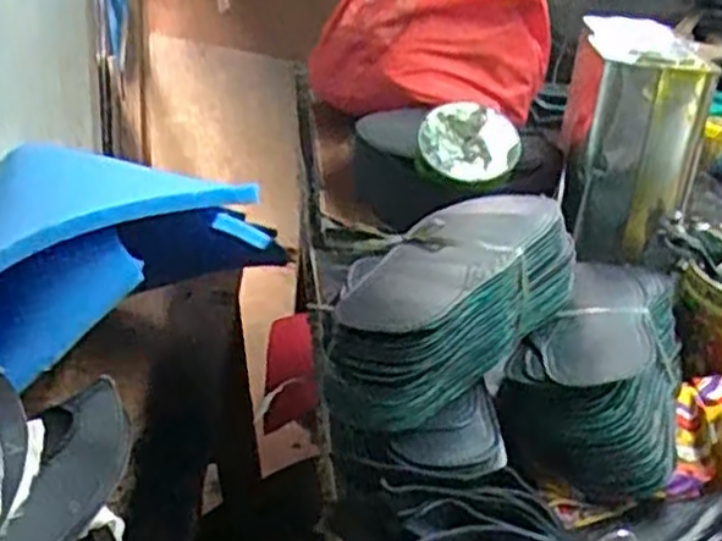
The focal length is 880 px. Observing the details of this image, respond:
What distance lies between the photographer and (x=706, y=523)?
535mm

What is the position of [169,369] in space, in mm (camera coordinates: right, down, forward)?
(-297, 153, 1358)

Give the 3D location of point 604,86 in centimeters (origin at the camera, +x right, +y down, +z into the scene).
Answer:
(23.6, -17.9, 86.6)

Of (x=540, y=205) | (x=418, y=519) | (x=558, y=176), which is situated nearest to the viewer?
(x=418, y=519)

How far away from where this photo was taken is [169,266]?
1026 millimetres

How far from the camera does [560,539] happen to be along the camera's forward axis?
19.28 inches

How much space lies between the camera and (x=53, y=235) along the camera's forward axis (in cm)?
86.1

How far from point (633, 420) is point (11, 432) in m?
0.540

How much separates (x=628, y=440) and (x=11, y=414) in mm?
556

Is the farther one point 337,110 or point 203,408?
point 203,408

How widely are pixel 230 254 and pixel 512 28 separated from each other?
1.650ft

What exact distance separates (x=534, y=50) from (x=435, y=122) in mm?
395

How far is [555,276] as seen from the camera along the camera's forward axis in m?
0.651

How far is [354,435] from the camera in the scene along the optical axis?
535 millimetres

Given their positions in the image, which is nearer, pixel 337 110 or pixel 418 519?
pixel 418 519

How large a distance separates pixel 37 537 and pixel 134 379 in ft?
1.091

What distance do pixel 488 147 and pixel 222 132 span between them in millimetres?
1900

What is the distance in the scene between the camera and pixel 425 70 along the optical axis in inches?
48.21

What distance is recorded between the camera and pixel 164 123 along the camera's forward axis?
2755 millimetres

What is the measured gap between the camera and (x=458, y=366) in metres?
0.553

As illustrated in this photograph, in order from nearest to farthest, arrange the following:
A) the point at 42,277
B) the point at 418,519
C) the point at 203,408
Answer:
the point at 418,519
the point at 42,277
the point at 203,408

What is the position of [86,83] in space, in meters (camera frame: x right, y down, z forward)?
(-0.549, -0.373, 1.764)

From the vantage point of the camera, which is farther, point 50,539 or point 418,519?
point 50,539
